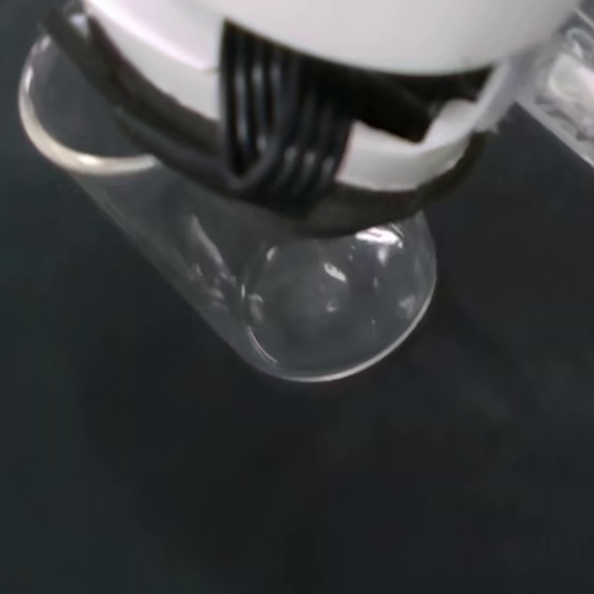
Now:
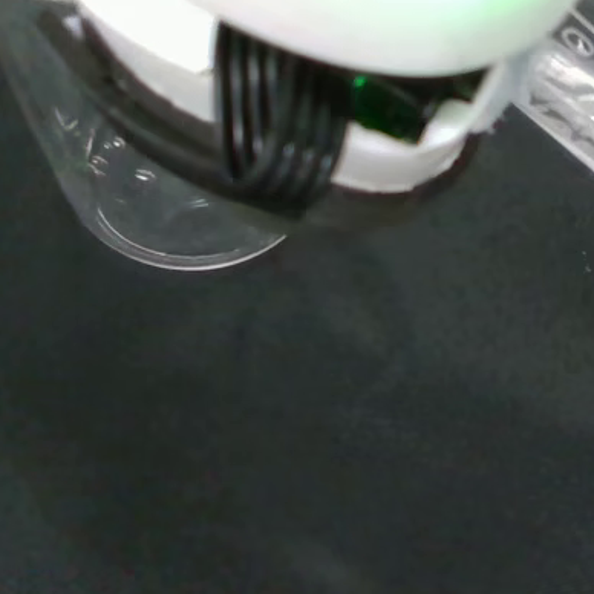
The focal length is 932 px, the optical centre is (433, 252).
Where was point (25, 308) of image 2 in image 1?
[203, 437]
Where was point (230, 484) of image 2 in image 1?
[383, 565]
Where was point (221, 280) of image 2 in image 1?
[357, 382]
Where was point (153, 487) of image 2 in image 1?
[318, 577]
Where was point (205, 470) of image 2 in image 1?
[361, 555]
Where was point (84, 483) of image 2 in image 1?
[261, 580]
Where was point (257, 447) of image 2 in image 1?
[404, 528]
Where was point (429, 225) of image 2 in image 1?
[538, 294]
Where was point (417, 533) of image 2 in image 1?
[563, 590]
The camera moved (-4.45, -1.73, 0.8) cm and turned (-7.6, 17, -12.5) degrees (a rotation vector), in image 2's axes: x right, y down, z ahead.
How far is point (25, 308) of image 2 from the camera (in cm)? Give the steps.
In image 1: (203, 437)
Lens distortion: small
With the camera's turn undone = (203, 437) rotated by (7.6, -17, 12.5) degrees = (-143, 234)
Disparity in x = -143 − 25 = -168 px
Pixels from centre = -143 − 433 = -576 px
Depth = (focal length × move right − pixels from centre × move ahead) ÷ disparity = (932 × (-4.45) − (-576) × 0.8) ÷ (-168) = (-4147.4 − (-460.8)) ÷ (-168) = -3686.6 ÷ (-168) = 21.9 cm
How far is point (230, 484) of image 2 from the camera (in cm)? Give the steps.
In image 1: (383, 565)
Lens distortion: small
With the camera's turn undone = (383, 565) rotated by (7.6, -17, 12.5) degrees = (44, 400)
Disparity in x = 44 − 230 = -186 px
Pixels from centre = 44 − 433 = -389 px
Depth = (focal length × move right − pixels from centre × move ahead) ÷ disparity = (932 × (-4.45) − (-389) × 0.8) ÷ (-186) = (-4147.4 − (-311.2)) ÷ (-186) = -3836.2 ÷ (-186) = 20.6 cm
